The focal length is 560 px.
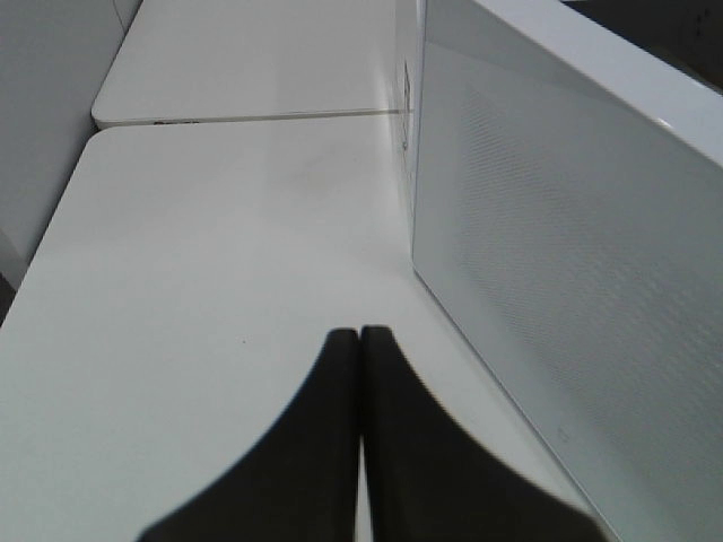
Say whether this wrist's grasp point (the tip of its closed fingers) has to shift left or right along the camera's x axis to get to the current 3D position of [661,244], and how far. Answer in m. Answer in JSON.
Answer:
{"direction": "right", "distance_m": 0.120}

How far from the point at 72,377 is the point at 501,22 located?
1.258 feet

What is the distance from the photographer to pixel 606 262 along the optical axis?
0.257 m

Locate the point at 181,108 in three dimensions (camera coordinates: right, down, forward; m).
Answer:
(-0.204, -0.158, 0.644)

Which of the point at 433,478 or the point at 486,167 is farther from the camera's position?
the point at 486,167

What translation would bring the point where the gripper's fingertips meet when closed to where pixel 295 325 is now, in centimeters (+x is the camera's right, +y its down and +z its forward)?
(-5.1, 3.2, 32.6)

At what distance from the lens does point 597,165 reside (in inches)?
9.37

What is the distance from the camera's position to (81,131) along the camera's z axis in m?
0.618

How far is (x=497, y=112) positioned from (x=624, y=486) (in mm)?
215

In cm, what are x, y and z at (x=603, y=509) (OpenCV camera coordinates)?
(14.8, 16.0, 34.2)

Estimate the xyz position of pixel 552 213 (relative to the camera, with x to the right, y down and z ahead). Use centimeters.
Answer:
(9.6, -1.6, 27.8)

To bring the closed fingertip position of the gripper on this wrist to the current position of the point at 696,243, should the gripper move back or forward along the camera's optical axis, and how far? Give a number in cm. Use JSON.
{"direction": "forward", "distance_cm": 8.7}

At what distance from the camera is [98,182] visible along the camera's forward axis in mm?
570

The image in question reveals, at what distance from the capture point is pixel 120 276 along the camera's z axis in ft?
1.602

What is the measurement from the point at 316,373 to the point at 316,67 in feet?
2.125

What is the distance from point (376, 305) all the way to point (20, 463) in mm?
273

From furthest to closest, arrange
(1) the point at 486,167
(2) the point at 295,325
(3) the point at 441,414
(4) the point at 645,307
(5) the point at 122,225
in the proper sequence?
1. (5) the point at 122,225
2. (2) the point at 295,325
3. (1) the point at 486,167
4. (4) the point at 645,307
5. (3) the point at 441,414

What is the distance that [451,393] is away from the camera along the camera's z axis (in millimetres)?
403

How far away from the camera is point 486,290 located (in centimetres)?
37.1

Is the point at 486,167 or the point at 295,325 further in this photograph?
the point at 295,325

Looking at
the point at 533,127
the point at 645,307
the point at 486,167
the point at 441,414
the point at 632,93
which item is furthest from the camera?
the point at 486,167

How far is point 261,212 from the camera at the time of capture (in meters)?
0.533

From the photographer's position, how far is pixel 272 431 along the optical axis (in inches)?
3.15

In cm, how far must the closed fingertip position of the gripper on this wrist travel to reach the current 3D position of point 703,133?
15.5

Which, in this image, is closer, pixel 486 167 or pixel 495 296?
pixel 486 167

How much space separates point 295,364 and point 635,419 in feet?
0.773

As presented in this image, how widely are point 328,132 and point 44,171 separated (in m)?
0.283
